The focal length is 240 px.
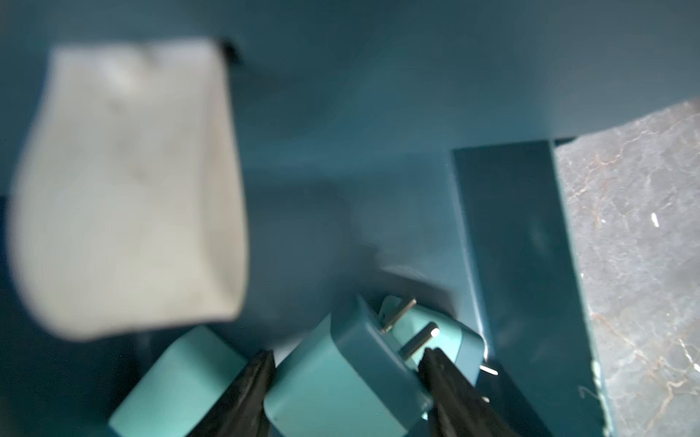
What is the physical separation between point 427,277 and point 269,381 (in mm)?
92

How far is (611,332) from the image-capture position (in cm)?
14.9

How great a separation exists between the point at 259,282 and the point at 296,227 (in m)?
0.033

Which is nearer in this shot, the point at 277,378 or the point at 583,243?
the point at 277,378

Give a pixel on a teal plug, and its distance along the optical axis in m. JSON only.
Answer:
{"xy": [341, 370], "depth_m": 0.075}

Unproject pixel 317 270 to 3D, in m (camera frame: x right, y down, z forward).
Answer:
(-0.016, 0.025, 0.131)

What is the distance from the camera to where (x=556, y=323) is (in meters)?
0.092

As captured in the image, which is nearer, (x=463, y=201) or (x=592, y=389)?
(x=592, y=389)

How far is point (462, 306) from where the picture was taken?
136 millimetres

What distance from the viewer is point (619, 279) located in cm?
15.2

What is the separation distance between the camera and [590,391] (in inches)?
3.26

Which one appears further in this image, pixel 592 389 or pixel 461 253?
pixel 461 253

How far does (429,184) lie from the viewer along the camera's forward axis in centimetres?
13.7

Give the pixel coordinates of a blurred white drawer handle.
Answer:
[128,189]

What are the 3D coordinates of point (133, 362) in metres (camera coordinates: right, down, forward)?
(-0.102, 0.063, 0.117)

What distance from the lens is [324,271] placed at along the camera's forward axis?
0.131 m

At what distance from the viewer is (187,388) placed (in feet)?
0.320

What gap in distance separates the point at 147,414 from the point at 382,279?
0.112 metres

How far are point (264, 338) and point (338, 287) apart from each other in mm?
45
